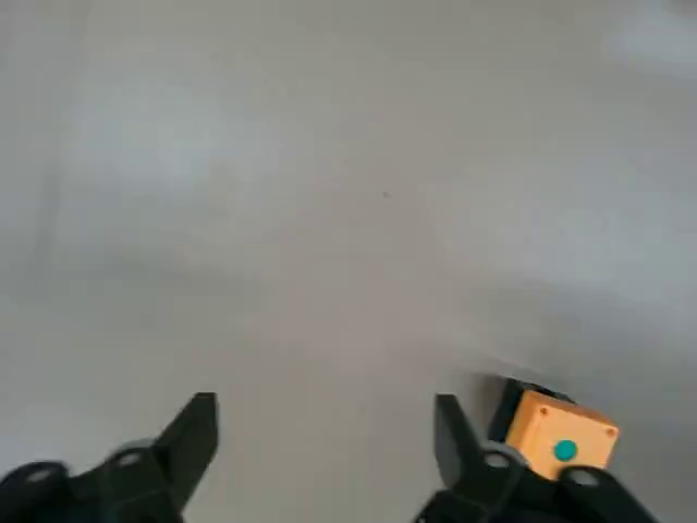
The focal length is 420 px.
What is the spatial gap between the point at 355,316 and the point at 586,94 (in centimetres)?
32.8

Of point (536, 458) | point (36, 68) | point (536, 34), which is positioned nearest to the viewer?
point (536, 458)

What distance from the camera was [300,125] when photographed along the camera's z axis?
44.1 centimetres

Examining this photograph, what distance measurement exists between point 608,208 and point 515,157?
110 millimetres

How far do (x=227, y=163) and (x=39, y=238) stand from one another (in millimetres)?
231

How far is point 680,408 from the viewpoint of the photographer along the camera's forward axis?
1.484ft

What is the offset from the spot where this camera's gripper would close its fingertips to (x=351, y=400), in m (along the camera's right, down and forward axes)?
(0.009, 0.097, 0.314)

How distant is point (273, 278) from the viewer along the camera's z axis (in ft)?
1.51

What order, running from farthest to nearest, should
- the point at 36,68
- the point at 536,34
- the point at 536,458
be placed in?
the point at 36,68
the point at 536,34
the point at 536,458

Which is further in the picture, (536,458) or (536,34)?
(536,34)

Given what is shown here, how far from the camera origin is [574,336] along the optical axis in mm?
450

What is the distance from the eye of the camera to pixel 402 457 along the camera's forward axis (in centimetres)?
47.3

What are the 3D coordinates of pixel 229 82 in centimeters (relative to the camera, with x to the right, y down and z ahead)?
(-12.7, -19.4, 44.0)

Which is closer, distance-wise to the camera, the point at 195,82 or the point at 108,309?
the point at 195,82

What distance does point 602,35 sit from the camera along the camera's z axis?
416mm

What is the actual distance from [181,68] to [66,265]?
25.2 centimetres

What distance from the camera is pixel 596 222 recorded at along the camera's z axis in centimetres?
43.6

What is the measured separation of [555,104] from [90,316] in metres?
0.55

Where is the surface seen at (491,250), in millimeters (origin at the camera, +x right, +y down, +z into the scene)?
(149, -18, 445)

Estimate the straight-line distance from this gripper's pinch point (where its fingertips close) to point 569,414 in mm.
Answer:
311

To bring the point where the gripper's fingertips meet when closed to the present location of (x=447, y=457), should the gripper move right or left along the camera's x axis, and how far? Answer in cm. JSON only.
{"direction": "right", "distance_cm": 3.6}

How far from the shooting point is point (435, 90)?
0.43 metres

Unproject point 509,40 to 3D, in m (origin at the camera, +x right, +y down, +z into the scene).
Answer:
(0.159, -0.228, 0.420)

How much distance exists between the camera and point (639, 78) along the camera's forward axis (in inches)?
16.46

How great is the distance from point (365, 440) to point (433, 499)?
0.42 m

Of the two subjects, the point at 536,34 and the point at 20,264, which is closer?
the point at 536,34

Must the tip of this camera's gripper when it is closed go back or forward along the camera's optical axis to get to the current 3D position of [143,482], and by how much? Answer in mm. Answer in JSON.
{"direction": "back", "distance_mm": 66}
